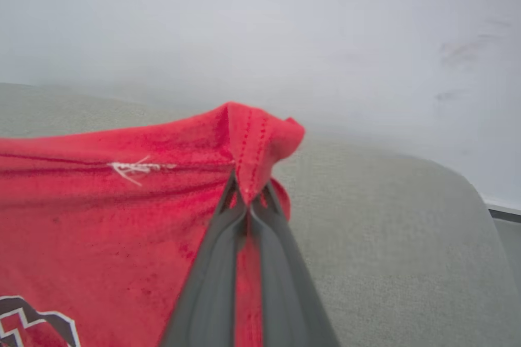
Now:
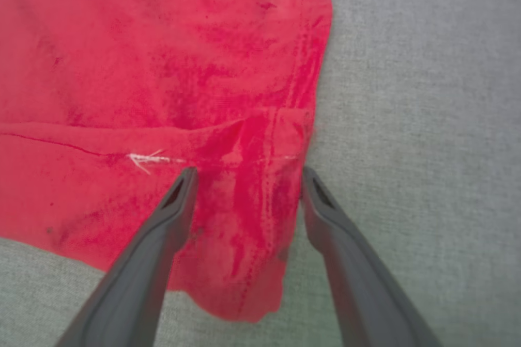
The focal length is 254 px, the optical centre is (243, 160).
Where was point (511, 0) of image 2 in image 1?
[393, 252]
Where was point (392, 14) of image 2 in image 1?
[325, 260]
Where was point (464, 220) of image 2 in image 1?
out of view
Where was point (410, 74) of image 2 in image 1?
[331, 302]
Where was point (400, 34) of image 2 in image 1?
[328, 274]
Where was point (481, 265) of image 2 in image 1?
out of view
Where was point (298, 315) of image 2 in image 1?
out of view
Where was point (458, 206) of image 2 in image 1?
out of view
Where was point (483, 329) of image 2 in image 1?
out of view
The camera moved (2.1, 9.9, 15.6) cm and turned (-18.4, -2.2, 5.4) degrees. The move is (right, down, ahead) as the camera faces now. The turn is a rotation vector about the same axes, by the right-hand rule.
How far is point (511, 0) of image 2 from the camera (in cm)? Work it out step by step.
In image 1: (393, 252)
Lens distortion: too large to triangulate
Depth ~ 15.1 cm
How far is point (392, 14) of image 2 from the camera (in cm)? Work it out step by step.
In image 1: (325, 260)
Lens distortion: small
With the camera's turn undone = (325, 260) rotated by (18.4, 2.2, -5.4) degrees = (335, 167)
Disparity in y = 167 - 14 = 153 px
Pixels from centre = 167 - 160 = 7 px
Depth = (focal length * move down - pixels from centre * move ahead) / disparity = (254 * 9.9 - 7 * 15.6) / 153 = (2514.6 - 109.2) / 153 = 2405.4 / 153 = 15.7 cm
